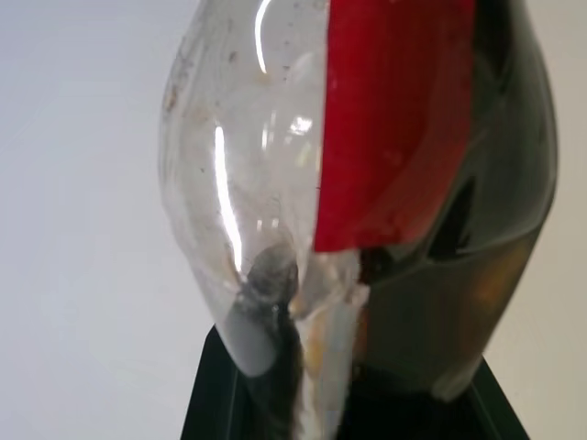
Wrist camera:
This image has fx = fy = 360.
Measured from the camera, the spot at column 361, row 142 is 0.123 metres away.
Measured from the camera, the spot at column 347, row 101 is 0.125 metres away.
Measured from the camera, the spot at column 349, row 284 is 0.077 metres away.
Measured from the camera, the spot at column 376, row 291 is 0.084 metres away.
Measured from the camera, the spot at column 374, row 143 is 0.124 metres away.
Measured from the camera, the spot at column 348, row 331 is 0.074 metres away.
